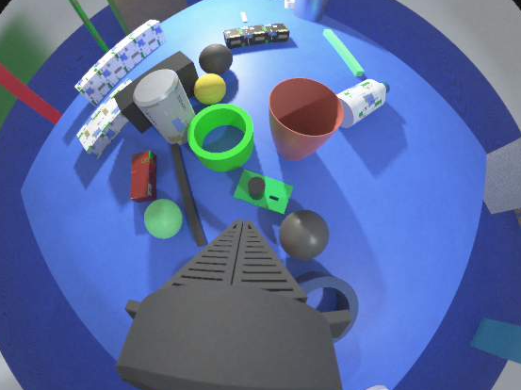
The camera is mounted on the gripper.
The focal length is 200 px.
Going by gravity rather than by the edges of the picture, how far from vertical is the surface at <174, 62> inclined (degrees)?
90
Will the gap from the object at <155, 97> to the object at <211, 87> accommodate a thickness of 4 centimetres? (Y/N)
N
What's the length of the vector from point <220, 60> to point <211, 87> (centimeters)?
7
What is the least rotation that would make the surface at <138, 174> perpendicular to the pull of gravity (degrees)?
0
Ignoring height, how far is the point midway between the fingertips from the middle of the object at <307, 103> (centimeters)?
16
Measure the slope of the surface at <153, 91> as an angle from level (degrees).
0
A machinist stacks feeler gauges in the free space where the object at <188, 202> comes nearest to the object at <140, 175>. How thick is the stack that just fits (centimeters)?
3
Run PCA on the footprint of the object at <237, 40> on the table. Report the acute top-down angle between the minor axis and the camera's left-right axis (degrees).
71
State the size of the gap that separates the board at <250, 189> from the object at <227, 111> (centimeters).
1
